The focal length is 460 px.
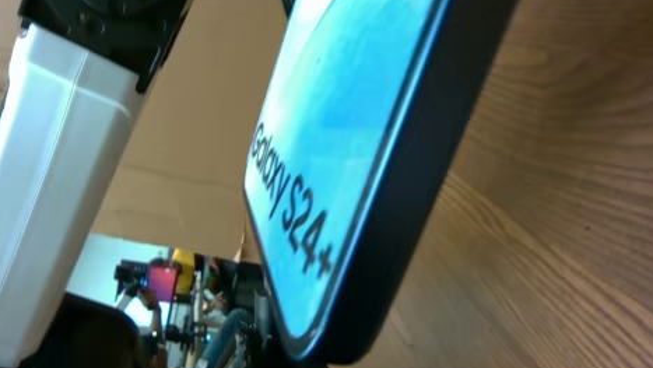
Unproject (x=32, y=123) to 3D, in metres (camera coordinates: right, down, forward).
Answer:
(-0.134, -0.028, 0.196)

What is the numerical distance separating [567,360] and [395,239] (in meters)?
0.296

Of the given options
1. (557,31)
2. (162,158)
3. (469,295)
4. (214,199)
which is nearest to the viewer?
(557,31)

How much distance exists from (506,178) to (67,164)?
12.34 inches

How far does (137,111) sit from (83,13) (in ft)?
0.156

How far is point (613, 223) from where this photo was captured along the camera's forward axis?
27.9 centimetres

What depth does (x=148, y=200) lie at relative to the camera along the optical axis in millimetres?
822

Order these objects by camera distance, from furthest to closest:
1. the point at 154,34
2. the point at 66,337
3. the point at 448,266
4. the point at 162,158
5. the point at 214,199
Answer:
the point at 214,199
the point at 162,158
the point at 448,266
the point at 66,337
the point at 154,34

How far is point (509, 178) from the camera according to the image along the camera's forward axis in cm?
37.1

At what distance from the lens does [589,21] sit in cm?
32.6

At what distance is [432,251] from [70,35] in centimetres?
36.4

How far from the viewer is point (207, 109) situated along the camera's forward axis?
79.1cm

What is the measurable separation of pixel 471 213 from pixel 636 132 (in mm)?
151

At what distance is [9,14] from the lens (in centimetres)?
67.5

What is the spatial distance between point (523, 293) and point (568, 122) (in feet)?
0.403

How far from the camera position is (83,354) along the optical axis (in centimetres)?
27.5

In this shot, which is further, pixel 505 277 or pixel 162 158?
pixel 162 158

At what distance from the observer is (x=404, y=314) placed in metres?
0.479

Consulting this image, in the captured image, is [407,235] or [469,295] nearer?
[407,235]

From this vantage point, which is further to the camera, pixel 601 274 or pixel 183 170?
pixel 183 170

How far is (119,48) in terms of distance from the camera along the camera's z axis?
190mm

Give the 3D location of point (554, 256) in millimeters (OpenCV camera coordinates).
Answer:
(151, 49, 314)

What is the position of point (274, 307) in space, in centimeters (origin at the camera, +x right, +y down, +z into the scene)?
(-0.8, 1.8, 6.5)
